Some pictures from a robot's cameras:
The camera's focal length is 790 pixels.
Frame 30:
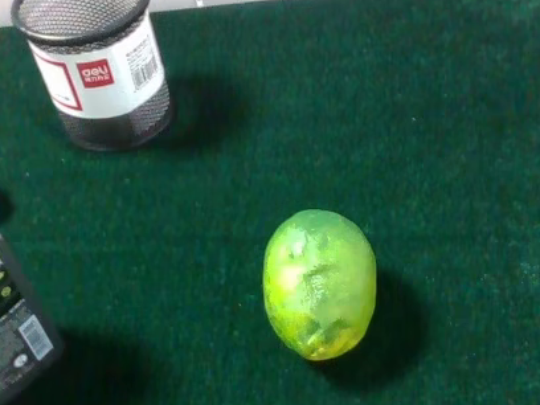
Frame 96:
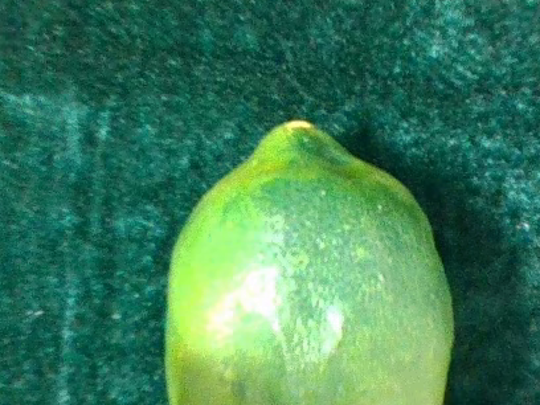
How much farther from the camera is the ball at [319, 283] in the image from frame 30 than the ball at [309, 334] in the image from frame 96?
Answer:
9.7 inches
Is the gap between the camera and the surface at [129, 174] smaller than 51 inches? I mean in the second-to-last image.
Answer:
Yes
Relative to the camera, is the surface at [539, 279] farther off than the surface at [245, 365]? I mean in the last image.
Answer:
Yes
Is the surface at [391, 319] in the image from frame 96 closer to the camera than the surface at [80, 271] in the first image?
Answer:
Yes
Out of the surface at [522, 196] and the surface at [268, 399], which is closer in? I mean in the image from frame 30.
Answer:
The surface at [268, 399]
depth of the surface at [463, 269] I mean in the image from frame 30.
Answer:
About 18.0 inches
